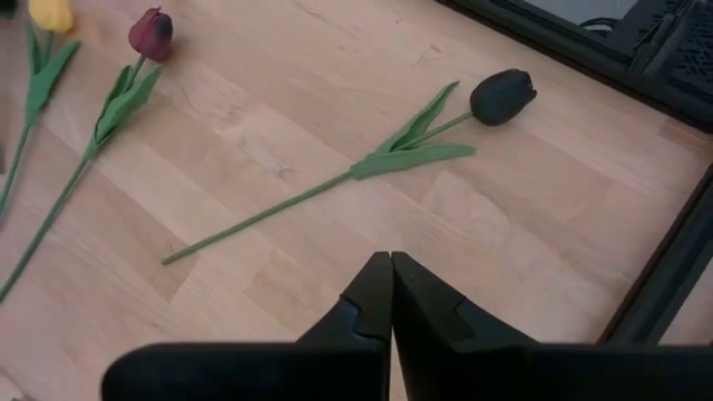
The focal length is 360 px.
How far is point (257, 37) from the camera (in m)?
0.34
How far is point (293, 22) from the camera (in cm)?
33.7
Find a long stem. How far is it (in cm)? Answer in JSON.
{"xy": [87, 159], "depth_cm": 34.6}
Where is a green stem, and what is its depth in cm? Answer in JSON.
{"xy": [340, 178], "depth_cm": 30.2}
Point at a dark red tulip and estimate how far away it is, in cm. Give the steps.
Pixel: (152, 31)
Opposite edges: (140, 53), (170, 20)
Size in the image = sqrt((170 - 140)**2 + (53 - 20)**2) = 45 px
Real size ~ 4.1 cm
Depth = focal length * real size / size in the image = 360 * 4.1 / 45 = 32.8 cm
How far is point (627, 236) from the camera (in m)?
0.26
